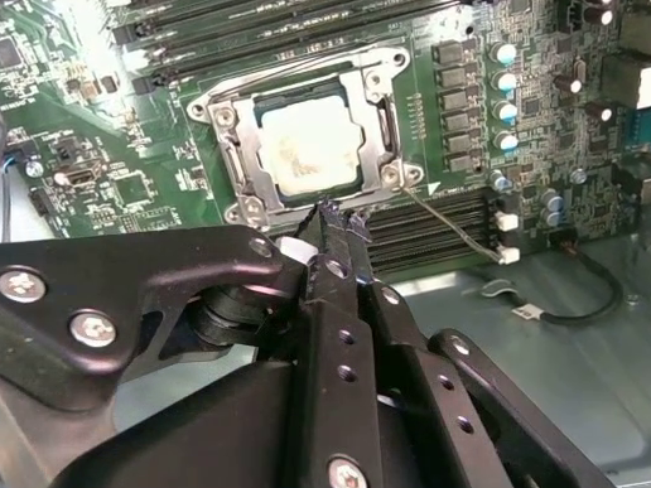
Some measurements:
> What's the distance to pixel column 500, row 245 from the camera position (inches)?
10.4
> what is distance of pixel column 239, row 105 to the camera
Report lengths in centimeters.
22.5
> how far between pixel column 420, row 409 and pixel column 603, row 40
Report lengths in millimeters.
213
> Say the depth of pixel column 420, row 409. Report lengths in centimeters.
8.7
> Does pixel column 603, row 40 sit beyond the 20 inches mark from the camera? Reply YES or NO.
NO
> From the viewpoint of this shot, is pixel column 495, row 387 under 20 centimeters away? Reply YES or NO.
YES
